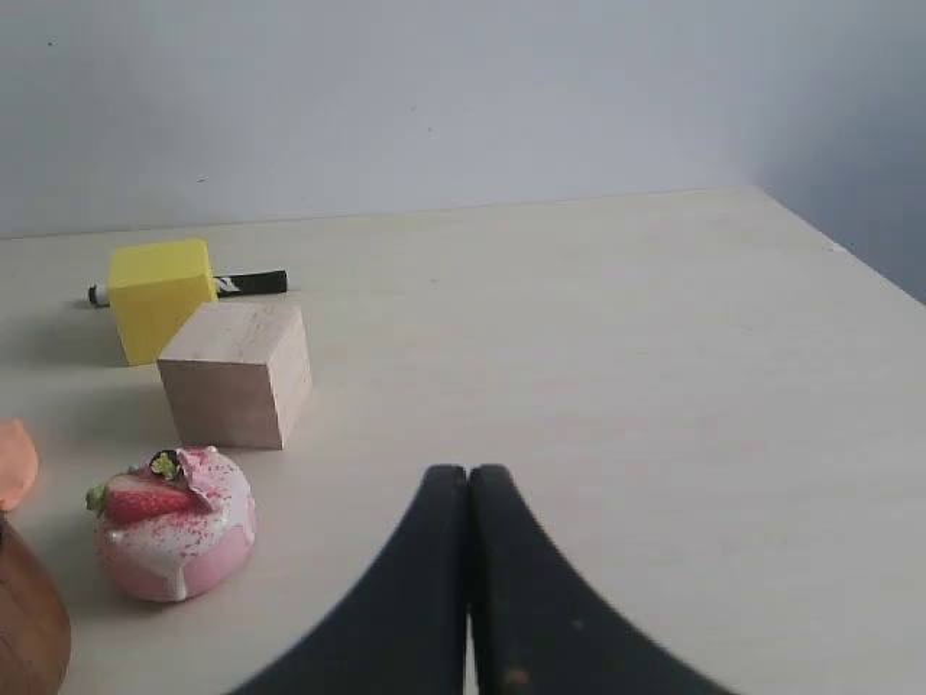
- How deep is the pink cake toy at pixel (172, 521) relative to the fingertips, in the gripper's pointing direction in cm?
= 15.3
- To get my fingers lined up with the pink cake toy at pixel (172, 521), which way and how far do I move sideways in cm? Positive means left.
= 12.1
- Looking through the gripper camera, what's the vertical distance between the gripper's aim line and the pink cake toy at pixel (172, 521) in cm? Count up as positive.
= -11.1
